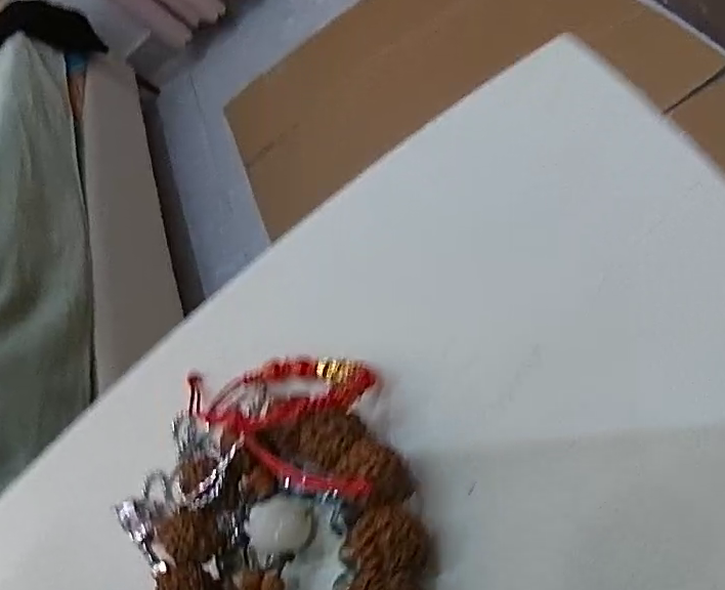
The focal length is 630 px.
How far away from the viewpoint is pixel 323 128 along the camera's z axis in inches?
40.91

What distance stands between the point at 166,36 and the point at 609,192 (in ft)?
4.88

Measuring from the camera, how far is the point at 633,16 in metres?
0.79

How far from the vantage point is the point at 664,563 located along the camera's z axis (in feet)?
0.39

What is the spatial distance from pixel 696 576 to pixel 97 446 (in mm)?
242

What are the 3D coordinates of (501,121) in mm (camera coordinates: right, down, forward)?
(46, -60, 204)

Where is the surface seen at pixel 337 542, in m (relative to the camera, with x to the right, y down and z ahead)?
(-0.007, 0.070, 0.171)

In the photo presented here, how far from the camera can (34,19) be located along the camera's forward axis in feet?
3.44

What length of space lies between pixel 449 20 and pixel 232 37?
63.5 centimetres

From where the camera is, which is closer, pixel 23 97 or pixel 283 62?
pixel 23 97

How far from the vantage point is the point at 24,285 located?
60.8cm

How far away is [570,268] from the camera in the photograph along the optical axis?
0.17 meters

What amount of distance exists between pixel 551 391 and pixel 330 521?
0.240 feet

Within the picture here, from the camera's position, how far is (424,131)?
0.22 meters

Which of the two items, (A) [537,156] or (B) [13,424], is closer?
(A) [537,156]

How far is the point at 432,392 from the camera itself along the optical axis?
0.17 meters

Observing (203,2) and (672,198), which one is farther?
(203,2)
